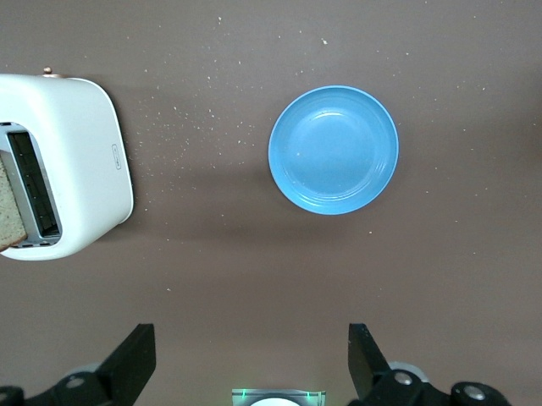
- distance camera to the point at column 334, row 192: 53.5 centimetres
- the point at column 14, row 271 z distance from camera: 60.2 centimetres
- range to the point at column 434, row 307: 61.0 centimetres
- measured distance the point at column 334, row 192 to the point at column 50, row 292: 56.0 centimetres
